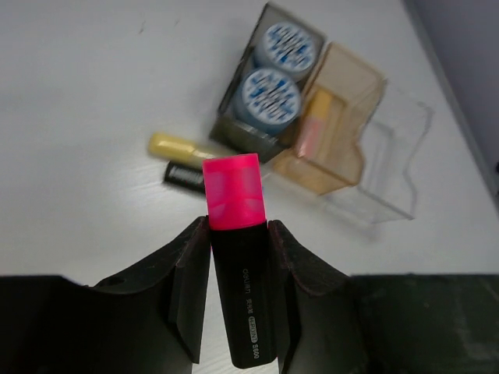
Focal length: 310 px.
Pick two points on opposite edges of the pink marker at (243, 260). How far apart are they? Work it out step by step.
Physical span ≈ 1.6 cm
Edge pixels: (215, 264), (268, 258)
Span in pixels = √((268 - 215)² + (264 - 258)²) = 53 px
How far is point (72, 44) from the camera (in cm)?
31.5
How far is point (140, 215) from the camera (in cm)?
29.7
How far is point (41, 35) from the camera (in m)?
0.307
